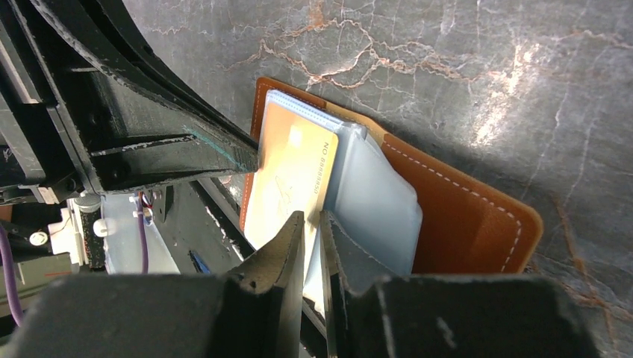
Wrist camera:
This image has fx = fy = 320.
Which horizontal direction should the leather cover at (482, 227) be moved so that it is in the centre of the image, not off to one side?
Left.

The leather cover at (482, 227): which way does the golden credit card at (297, 145) have to move to get there, right or left?
Right.

would the golden credit card at (297, 145) travel farther from the camera or closer to it on its way to the leather cover at (482, 227)?
Closer.

In the displayed image, does the leather cover at (482, 227) lie down or up relative to the golden credit card at (297, 145)?
Down.

